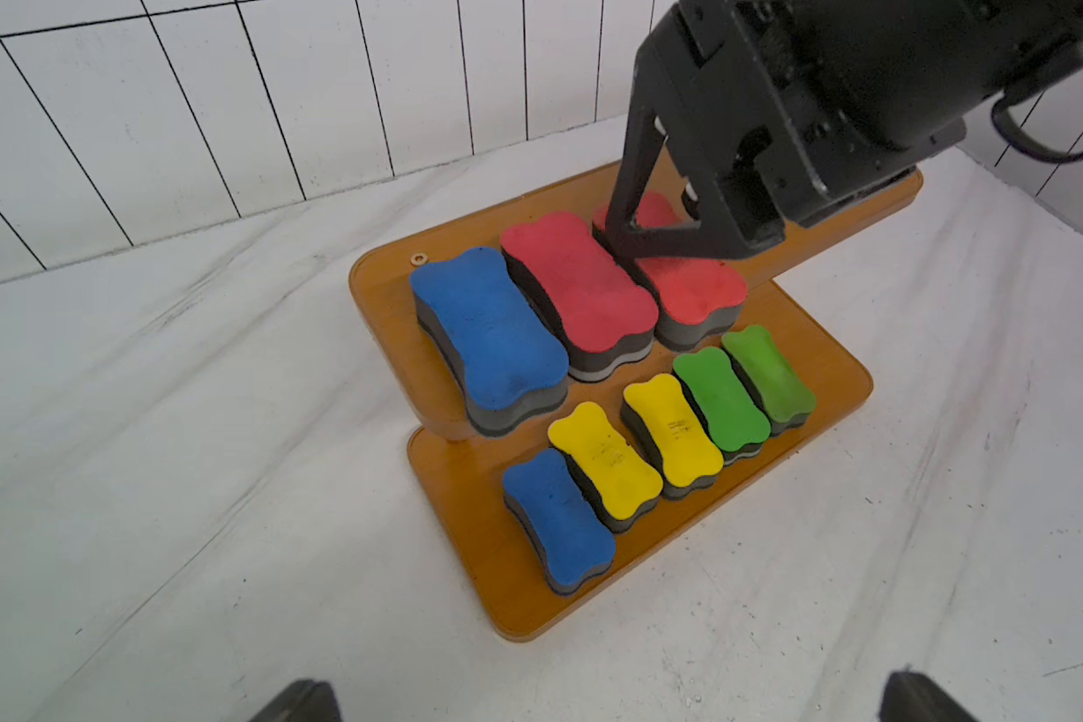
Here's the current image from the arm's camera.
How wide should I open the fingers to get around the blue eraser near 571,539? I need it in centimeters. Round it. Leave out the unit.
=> 4
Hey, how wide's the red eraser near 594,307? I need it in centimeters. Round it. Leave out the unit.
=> 4
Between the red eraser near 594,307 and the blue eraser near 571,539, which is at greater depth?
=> blue eraser
